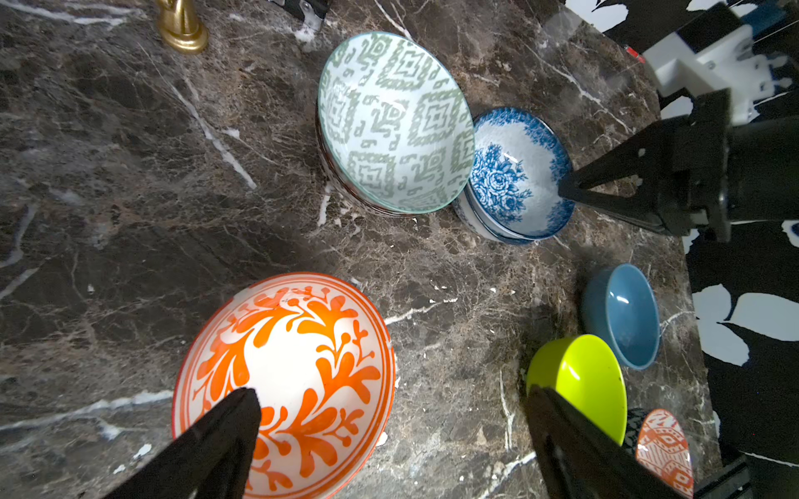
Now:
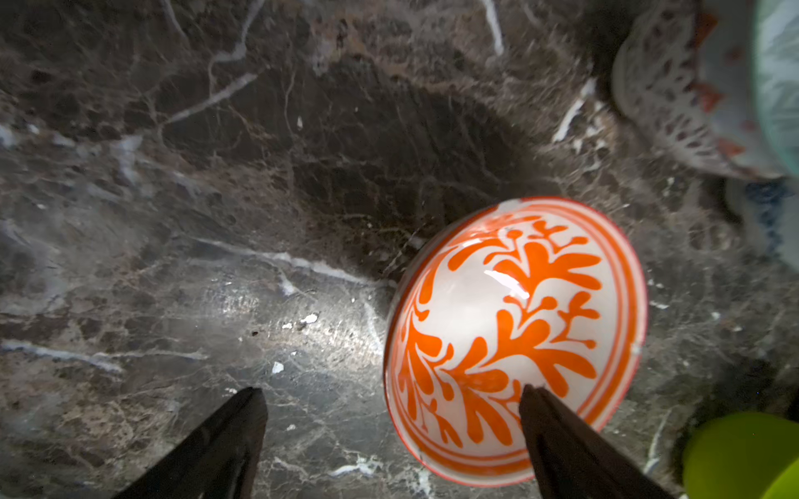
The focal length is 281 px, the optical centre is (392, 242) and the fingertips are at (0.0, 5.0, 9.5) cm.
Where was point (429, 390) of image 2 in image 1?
[263, 454]
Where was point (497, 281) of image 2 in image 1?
[305, 339]
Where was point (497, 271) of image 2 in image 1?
[300, 332]
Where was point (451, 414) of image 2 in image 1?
[285, 465]
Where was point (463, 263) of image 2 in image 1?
[269, 337]
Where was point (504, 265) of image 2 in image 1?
[304, 325]
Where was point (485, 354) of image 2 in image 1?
[316, 400]
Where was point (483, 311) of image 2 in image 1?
[304, 367]
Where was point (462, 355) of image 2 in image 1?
[296, 411]
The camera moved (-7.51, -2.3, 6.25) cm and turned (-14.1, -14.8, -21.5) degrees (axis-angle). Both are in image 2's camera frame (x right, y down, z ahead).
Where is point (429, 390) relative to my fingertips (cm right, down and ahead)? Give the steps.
Same point in image 1: (263, 454)
Lens distortion: small
Without the rotation = (263, 454) rotated by (14.1, 14.8, 21.5) degrees = (309, 313)
Disparity in x = 309 - 429 = -120 px
Pixels from centre = 309 - 392 = -83 px
Depth = (focal length * move right - pixels from centre * move ahead) / disparity = (281 * (-7.51) - (-83) * 6.25) / (-120) = (-2110.31 - (-518.75)) / (-120) = -1591.56 / (-120) = 13.3 cm
Right of the camera: about 1.8 cm
Down from the camera: about 6.5 cm
Offset = (right, down, depth) - fingertips = (1.8, 6.5, 13.3) - (0.0, 5.0, 9.5) = (1.8, 1.5, 3.8) cm
If I closed now, would that point be between the fingertips? no
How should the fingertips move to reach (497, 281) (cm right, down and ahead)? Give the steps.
Same point in image 1: (305, 339)
Lens distortion: small
Without the rotation = (305, 339) rotated by (14.1, 14.8, 21.5) degrees = (367, 243)
Disparity in x = 367 - 497 = -130 px
Pixels from centre = 367 - 392 = -25 px
Depth = (focal length * move right - pixels from centre * move ahead) / disparity = (281 * (-7.51) - (-25) * 6.25) / (-130) = (-2110.31 - (-156.25)) / (-130) = -1954.06 / (-130) = 15.0 cm
Right of the camera = (x - centre x) * depth / focal length = (497 - 392) * 15.0 / 281 = 5.6 cm
Down from the camera = (y - centre y) * depth / focal length = (281 - 242) * 15.0 / 281 = 2.1 cm
Offset = (right, down, depth) - fingertips = (5.6, 2.1, 15.0) - (0.0, 5.0, 9.5) = (5.6, -2.9, 5.5) cm
If I closed now, would that point be between the fingertips? no
